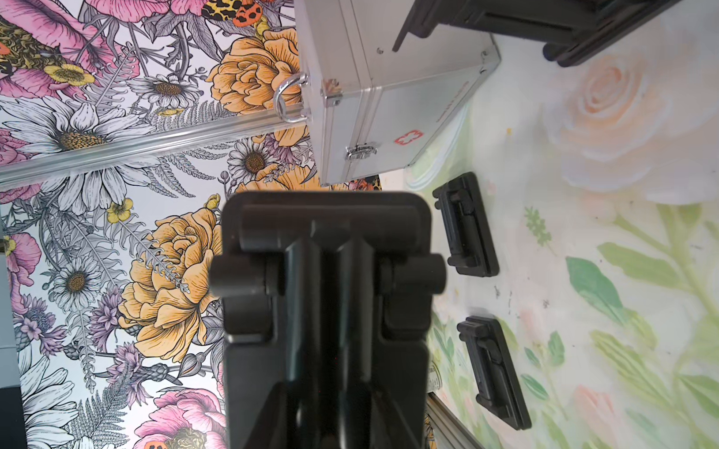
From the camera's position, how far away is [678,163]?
0.583 feet

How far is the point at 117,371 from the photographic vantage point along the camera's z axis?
0.651 m

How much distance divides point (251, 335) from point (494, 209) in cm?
30.9

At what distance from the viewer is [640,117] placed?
0.189 meters

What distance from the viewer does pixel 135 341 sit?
663mm

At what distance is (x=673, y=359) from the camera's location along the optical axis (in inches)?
7.97

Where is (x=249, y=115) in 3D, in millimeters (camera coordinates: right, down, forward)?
(-285, -258, 727)

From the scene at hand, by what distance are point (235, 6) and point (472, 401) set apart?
26.93 inches

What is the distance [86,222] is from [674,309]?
98.7 centimetres

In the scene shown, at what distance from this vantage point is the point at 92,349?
646 millimetres

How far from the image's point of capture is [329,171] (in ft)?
1.386

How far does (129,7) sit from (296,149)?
0.429 m

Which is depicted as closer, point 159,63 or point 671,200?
point 671,200

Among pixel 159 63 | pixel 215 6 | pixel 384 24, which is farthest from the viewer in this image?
pixel 159 63

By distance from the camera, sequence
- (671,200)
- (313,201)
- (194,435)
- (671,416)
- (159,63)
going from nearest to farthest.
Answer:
(313,201), (671,200), (671,416), (159,63), (194,435)

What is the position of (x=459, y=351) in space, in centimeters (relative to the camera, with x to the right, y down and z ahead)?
(15.7, 19.1, 50.0)

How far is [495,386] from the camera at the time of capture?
0.376m

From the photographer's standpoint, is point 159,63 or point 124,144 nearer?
point 159,63

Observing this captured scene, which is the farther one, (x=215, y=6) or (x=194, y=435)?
(x=194, y=435)

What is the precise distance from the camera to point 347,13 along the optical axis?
0.868ft

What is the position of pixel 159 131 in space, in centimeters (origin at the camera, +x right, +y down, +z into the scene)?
(-49.8, -21.6, 68.4)

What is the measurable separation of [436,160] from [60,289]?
89.5 cm

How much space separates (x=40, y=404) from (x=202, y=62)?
824mm
